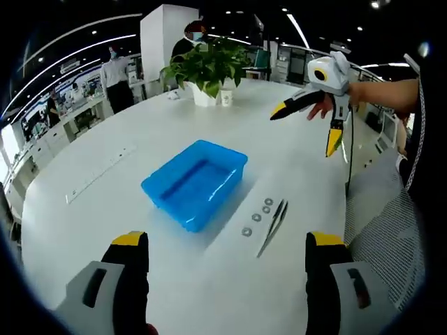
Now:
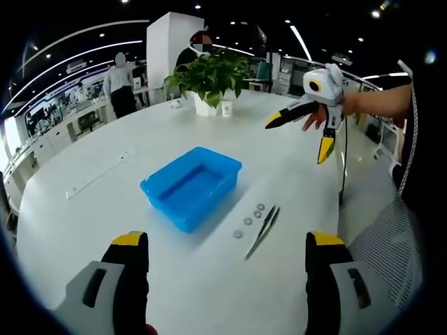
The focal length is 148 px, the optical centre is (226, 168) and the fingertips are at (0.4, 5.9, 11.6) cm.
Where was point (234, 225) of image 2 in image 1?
[242, 222]
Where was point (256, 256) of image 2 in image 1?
[266, 254]
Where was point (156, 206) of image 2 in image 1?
[159, 206]
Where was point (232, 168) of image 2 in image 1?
[237, 162]
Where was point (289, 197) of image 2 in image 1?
[296, 191]
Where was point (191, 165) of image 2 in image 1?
[193, 159]
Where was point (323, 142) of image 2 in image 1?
[331, 134]
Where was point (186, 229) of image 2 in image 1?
[192, 228]
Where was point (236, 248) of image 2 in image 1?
[245, 246]
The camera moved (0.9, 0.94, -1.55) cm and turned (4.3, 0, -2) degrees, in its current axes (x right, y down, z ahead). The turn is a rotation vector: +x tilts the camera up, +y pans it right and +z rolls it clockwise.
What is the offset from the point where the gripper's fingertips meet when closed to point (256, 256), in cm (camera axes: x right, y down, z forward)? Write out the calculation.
Same point in image 1: (266, 254)
Lens distortion: large, but it mostly cancels out here
Corrected for the turn = (266, 254) rotated by (-4.3, 0, 2) degrees = (265, 271)
Shift in y = 271 - 256 = 15 px
Pixels from centre = 271 - 168 = 103 px
Depth = (focal length * move down - pixels from centre * move ahead) / shift = (148 * 0.94 - 103 * (-1.55)) / 15 = (139.12 - (-159.65)) / 15 = 298.77 / 15 = 19.9 cm
Right of the camera ≈ 4.7 cm
Down from the camera ≈ 13.7 cm
From the fingertips = (right, down, depth) - fingertips = (4.7, 13.7, 19.9) - (0.4, 5.9, 11.6) = (4.3, 7.8, 8.3) cm
Between the fingers? no
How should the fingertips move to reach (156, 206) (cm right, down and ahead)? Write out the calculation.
Same point in image 1: (159, 206)
Lens distortion: too large to triangulate
Depth ≈ 24.3 cm
Right of the camera ≈ -12.9 cm
Down from the camera ≈ 7.0 cm
From the fingertips = (right, down, depth) - fingertips = (-12.9, 7.0, 24.3) - (0.4, 5.9, 11.6) = (-13.3, 1.1, 12.7) cm
Between the fingers? no
